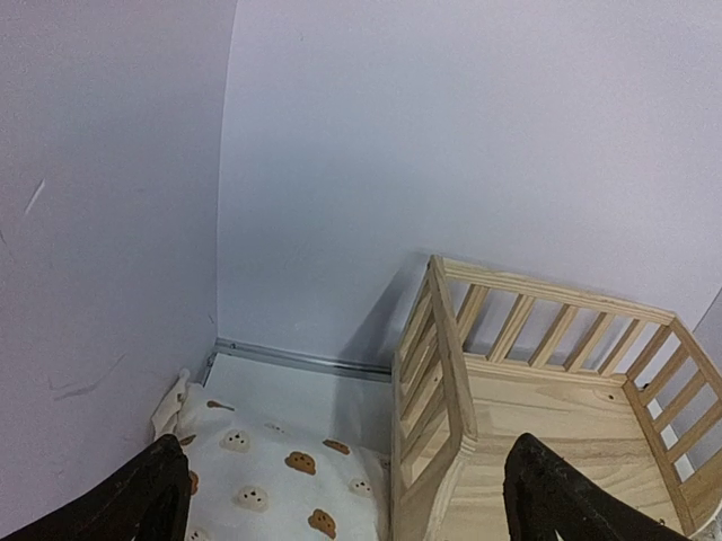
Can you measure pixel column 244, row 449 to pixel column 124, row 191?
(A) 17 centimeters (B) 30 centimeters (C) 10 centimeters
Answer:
B
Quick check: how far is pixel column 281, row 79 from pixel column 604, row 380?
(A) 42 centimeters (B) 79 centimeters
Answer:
B
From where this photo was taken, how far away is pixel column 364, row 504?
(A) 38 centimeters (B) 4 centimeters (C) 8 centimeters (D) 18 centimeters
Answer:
A
